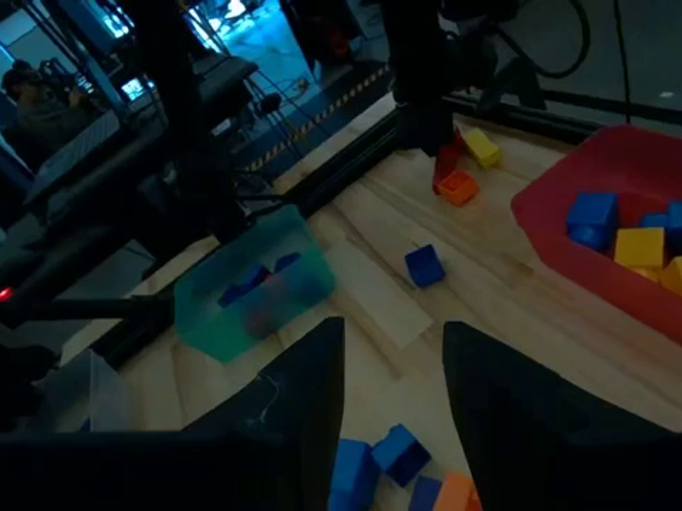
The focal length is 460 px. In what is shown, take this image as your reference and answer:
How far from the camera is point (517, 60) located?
600mm

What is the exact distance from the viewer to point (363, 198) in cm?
64.3

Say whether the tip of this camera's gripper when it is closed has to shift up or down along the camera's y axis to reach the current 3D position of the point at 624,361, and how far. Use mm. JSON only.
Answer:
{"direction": "down", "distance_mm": 56}

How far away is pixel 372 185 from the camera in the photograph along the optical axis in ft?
2.147

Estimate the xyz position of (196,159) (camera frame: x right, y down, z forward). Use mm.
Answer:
(-176, -117, 568)

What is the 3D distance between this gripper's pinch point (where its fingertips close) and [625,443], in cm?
6.5

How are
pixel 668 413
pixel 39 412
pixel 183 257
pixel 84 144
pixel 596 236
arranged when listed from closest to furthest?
1. pixel 668 413
2. pixel 596 236
3. pixel 39 412
4. pixel 183 257
5. pixel 84 144

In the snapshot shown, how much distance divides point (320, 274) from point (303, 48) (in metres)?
3.658

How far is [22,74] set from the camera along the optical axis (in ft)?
10.964

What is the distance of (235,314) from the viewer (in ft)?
1.665

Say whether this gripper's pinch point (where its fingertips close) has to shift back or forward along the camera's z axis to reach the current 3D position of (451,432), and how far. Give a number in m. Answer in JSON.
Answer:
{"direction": "forward", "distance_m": 0.237}

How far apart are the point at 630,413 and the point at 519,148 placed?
538 millimetres

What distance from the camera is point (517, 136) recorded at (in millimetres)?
565

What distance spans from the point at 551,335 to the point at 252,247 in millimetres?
387

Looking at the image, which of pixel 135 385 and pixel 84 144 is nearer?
pixel 135 385

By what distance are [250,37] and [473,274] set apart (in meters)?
4.125

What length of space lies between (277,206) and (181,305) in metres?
0.220

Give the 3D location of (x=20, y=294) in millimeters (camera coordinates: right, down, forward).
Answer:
(-613, 75, 892)

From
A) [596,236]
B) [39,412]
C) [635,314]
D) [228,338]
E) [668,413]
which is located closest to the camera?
[668,413]

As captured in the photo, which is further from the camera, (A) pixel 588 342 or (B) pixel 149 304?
(B) pixel 149 304

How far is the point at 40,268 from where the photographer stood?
0.927 metres

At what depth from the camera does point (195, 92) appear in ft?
1.751

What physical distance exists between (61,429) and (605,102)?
6.811 feet

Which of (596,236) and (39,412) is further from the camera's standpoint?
(39,412)

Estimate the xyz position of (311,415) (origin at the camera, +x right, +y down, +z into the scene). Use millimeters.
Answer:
(-4, 23, 66)

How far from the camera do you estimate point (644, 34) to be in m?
2.058

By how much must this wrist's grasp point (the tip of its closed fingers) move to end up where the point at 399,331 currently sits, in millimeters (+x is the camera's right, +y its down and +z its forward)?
(43, 54, 333)
